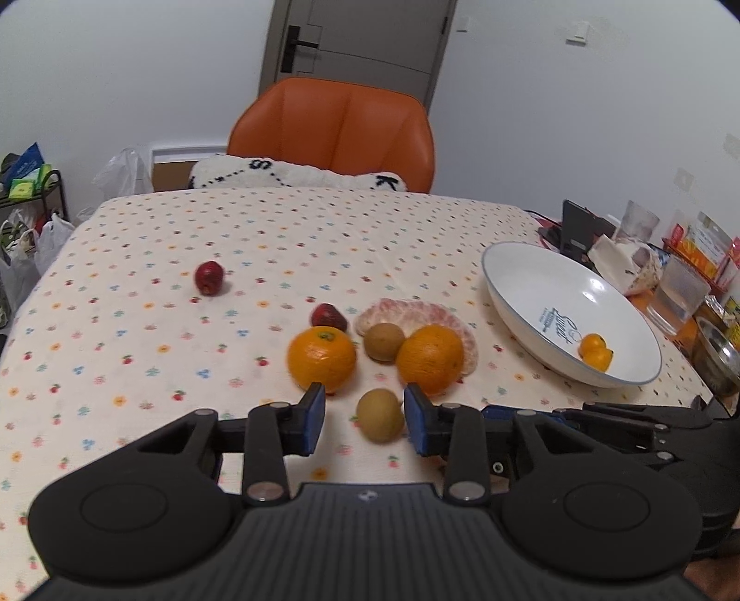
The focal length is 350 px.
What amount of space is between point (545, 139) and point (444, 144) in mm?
635

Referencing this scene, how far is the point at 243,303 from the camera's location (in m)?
0.243

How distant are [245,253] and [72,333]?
17.0 cm

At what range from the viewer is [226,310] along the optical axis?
0.233 m

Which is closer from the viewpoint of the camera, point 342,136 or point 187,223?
point 187,223

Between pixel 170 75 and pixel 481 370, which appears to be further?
pixel 170 75

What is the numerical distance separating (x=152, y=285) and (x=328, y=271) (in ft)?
0.498

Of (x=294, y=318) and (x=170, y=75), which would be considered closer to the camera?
(x=294, y=318)

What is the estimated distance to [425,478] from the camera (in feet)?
0.534

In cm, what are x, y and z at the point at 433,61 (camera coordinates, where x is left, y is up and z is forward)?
(-35.0, 129.5, 144.0)

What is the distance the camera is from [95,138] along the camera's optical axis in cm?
107.3

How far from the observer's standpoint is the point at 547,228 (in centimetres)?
55.1

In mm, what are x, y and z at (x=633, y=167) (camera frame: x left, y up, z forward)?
(-783, 415, 718)

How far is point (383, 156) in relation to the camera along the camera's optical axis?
73.7 cm

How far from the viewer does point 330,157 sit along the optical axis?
77.3cm

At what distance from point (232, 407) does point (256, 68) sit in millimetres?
1598

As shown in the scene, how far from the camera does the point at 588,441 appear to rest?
7.0 centimetres

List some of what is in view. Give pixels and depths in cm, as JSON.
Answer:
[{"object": "counter", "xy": [139, 323], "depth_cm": 20.2}, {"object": "brown kiwi", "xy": [380, 415], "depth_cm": 17.1}]
